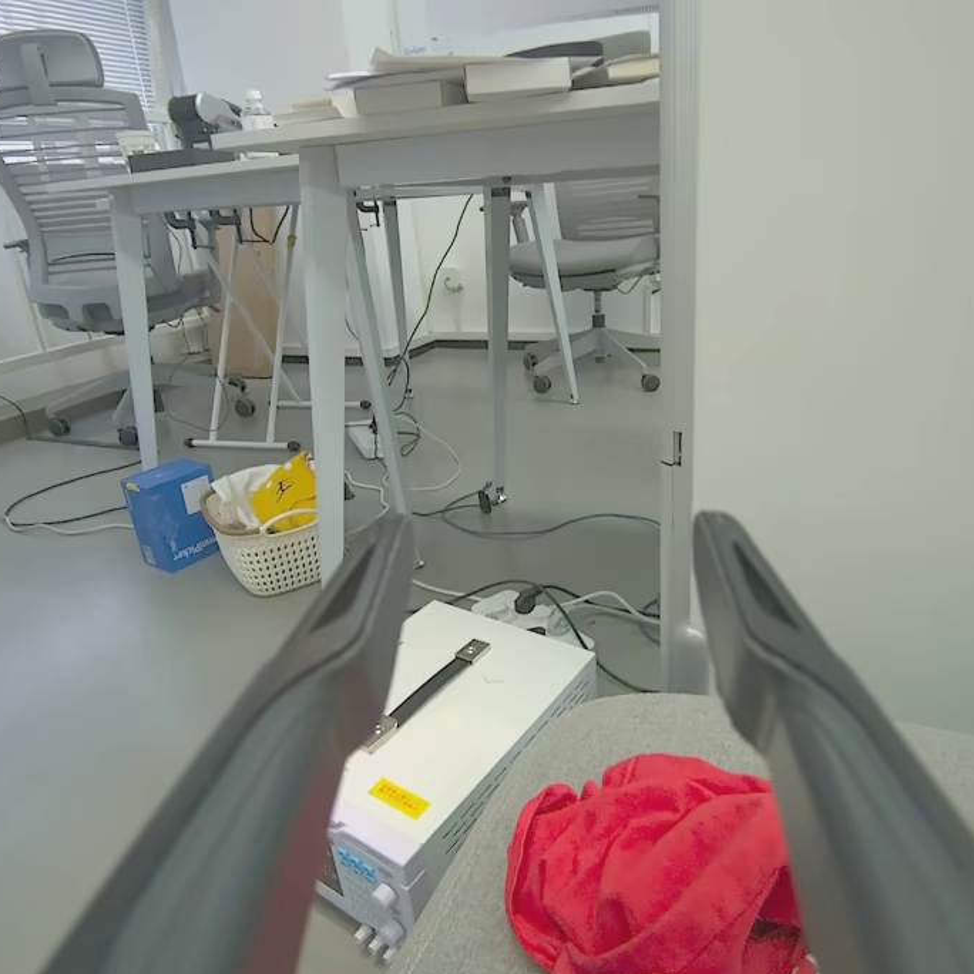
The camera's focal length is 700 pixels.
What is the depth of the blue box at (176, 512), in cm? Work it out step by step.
Real span: about 21.8 cm
Endpoints: (161, 466), (193, 563)
Apparent span = sqrt((193 - 161)^2 + (563 - 466)^2) = 102 px
Depth = focal length * real span / apparent span = 700 * 21.8 / 102 = 149.6 cm
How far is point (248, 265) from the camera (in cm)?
245.3
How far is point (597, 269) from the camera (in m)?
2.666
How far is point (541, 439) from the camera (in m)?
2.119
